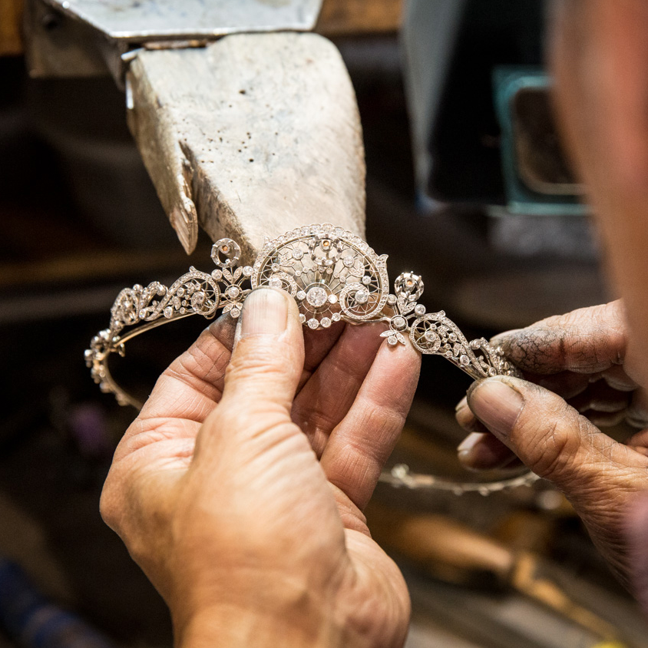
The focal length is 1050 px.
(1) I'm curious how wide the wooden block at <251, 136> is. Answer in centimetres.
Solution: roughly 7.4 cm
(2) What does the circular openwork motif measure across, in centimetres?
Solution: roughly 3.8 cm
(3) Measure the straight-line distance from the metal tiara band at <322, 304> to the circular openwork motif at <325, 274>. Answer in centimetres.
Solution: roughly 0.9 cm
